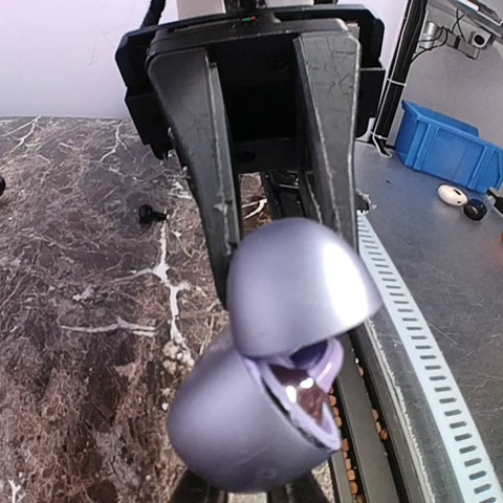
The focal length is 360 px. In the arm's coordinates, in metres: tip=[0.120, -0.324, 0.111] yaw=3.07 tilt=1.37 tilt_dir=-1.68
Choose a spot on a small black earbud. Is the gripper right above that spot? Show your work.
Small black earbud: at (148, 215)
Spot straight below the gripper: (247, 443)
Error right in the image ≈ -0.082 m
Error up in the image ≈ 0.270 m
Image right, in the arm's axes = (cos(yaw), sin(yaw)) = (cos(3.07), sin(3.07)) = (-0.997, 0.072)
Image up, in the arm's axes = (-sin(yaw), cos(yaw)) = (-0.072, -0.997)
Move = error right × image right + error up × image up = -0.082 × (-0.997, 0.072) + 0.270 × (-0.072, -0.997) = (0.062, -0.275) m
New position = tip + move = (0.120, -0.324) + (0.062, -0.275) = (0.182, -0.599) m
Length of the move = √(0.062² + (-0.275)²) = 0.282 m
Lined up (within 0.02 m)? 0.282 ≥ 0.02, so no
